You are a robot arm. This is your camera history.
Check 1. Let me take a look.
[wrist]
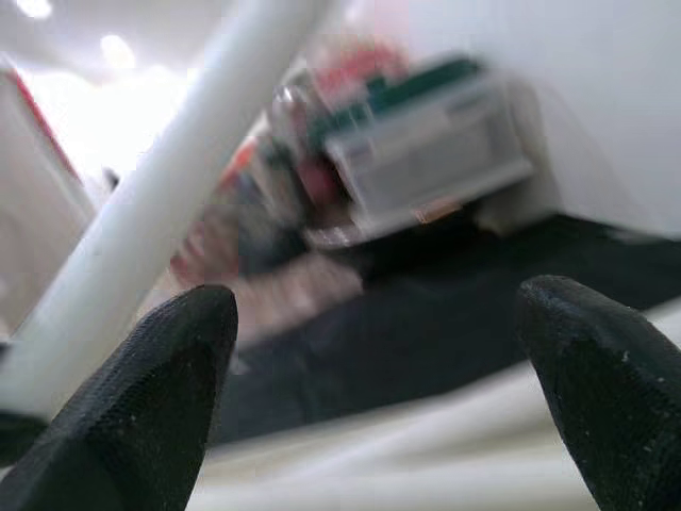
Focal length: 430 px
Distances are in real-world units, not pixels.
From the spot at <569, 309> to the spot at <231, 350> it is 7 cm.
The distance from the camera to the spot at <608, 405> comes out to 7 cm.
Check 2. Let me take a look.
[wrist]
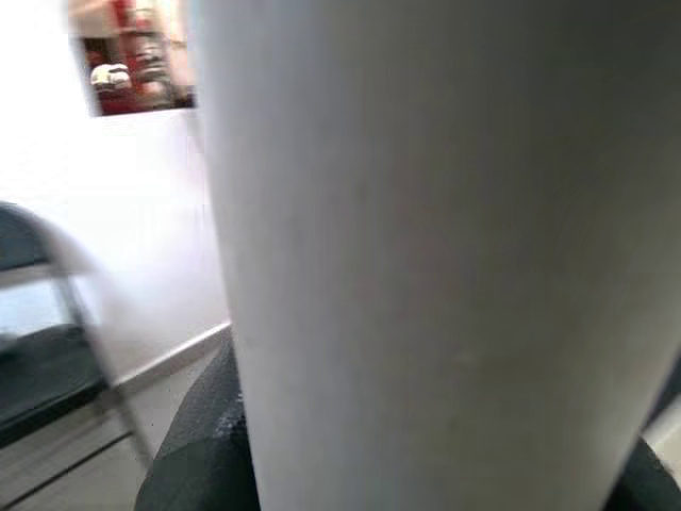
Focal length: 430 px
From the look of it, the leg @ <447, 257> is 5 cm from the camera.
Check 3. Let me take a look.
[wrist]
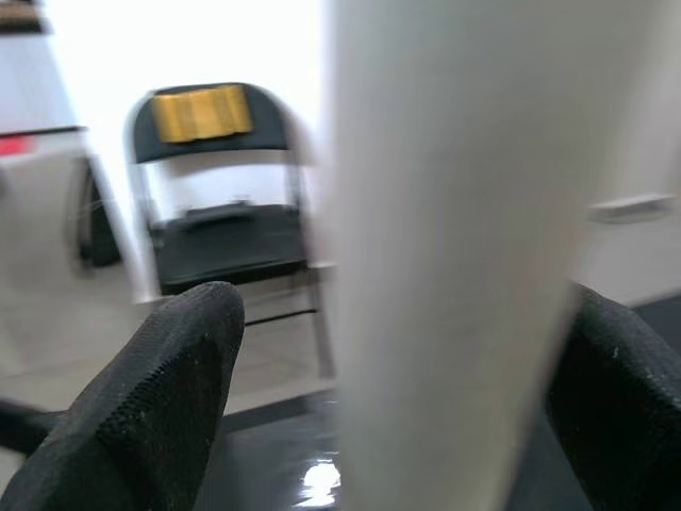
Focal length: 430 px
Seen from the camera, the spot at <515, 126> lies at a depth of 4 cm.
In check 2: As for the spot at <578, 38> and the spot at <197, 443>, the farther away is the spot at <197, 443>.
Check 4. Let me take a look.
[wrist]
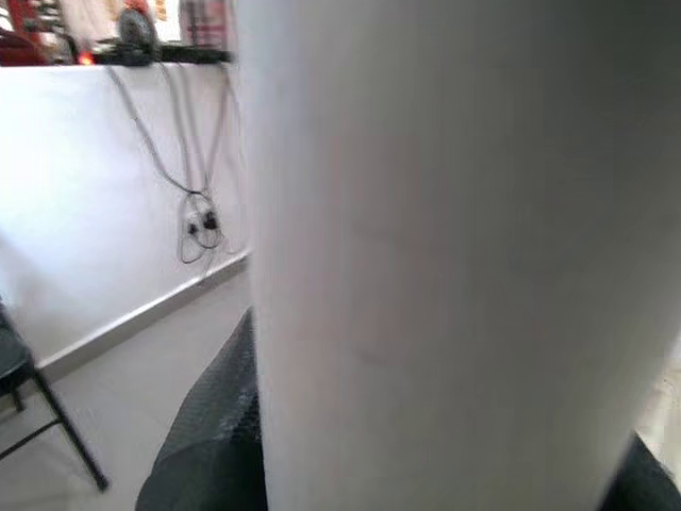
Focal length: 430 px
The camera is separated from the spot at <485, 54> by 4 cm.
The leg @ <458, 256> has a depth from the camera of 5 cm.
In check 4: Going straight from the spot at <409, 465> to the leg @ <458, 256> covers 3 cm.
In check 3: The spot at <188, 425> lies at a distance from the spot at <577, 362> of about 6 cm.
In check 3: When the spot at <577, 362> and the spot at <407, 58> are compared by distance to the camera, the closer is the spot at <407, 58>.
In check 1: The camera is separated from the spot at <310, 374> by 48 cm.
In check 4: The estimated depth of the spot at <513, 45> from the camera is 4 cm.
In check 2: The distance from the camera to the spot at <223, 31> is 5 cm.
